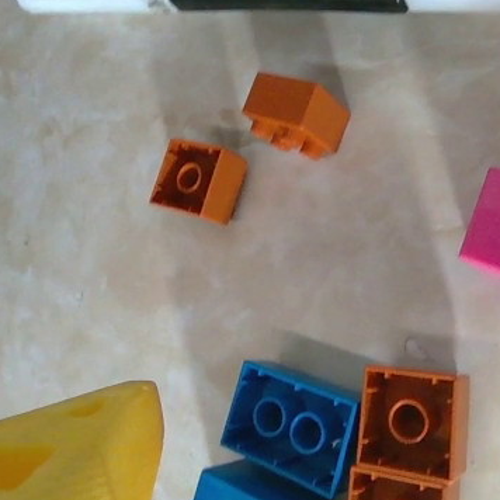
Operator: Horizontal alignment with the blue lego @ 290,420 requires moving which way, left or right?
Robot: left
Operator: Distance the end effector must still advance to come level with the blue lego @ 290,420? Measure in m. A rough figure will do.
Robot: 0.07 meters
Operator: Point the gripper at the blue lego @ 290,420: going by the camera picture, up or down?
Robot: down
